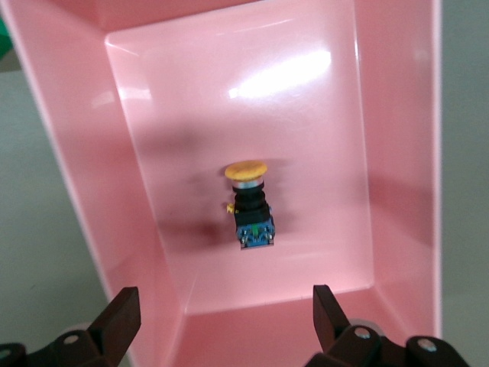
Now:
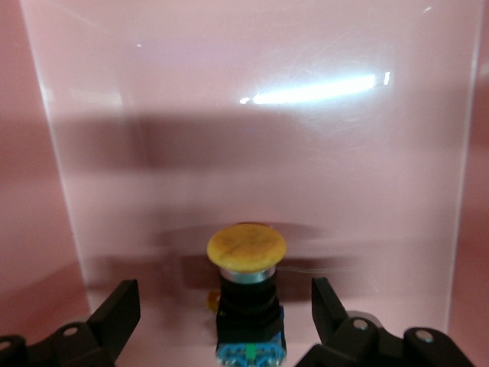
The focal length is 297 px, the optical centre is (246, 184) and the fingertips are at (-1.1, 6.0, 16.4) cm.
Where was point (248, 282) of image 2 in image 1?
[249, 187]
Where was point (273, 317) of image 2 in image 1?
[265, 209]
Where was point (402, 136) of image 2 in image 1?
[325, 101]
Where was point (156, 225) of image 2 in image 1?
[194, 171]
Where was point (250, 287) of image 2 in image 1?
[251, 190]
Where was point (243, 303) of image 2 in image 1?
[247, 203]
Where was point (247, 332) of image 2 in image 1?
[251, 219]
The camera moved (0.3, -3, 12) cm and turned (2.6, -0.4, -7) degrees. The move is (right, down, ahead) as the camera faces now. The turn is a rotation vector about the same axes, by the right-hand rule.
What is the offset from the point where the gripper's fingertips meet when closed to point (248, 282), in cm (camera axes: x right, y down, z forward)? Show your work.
Same point in image 1: (249, 187)
Lens distortion: small
Without the rotation = (249, 187) rotated by (-2.6, 0.4, 7) degrees = (250, 201)
Shift in y = 201 - 282 = -81 px
Pixels from centre = 201 - 184 = 17 px
Depth = (focal length × move down - pixels from centre × move ahead) / shift = (297 × (-3) - 17 × 12) / (-81) = (-891 - 204) / (-81) = -1095 / (-81) = 13.5 cm
Right of the camera = (x - centre x) × depth / focal length = (248 - 246) × 13.5 / 297 = 0.1 cm
Down from the camera = (y - centre y) × depth / focal length = (282 - 184) × 13.5 / 297 = 4.5 cm
From the fingertips = (right, down, depth) - fingertips = (0.1, 4.5, 13.5) - (-1.1, 6.0, 16.4) = (1.2, -1.5, -2.9) cm
Would closing now pinch that exact spot? maybe
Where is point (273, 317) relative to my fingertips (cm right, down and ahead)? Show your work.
Same point in image 1: (265, 209)
Lens distortion: small
Without the rotation = (265, 209) rotated by (-2.6, 0.4, 7) degrees = (263, 225)
Shift in y = 225 - 317 = -92 px
Pixels from centre = 225 - 184 = 41 px
Depth = (focal length × move down - pixels from centre × move ahead) / shift = (297 × (-3) - 41 × 12) / (-92) = (-891 - 492) / (-92) = -1383 / (-92) = 15.0 cm
Right of the camera = (x - centre x) × depth / focal length = (273 - 246) × 15.0 / 297 = 1.4 cm
Down from the camera = (y - centre y) × depth / focal length = (317 - 184) × 15.0 / 297 = 6.7 cm
From the fingertips = (right, down, depth) - fingertips = (1.4, 6.7, 15.0) - (-1.1, 6.0, 16.4) = (2.5, 0.7, -1.4) cm
Would closing now pinch that exact spot? maybe
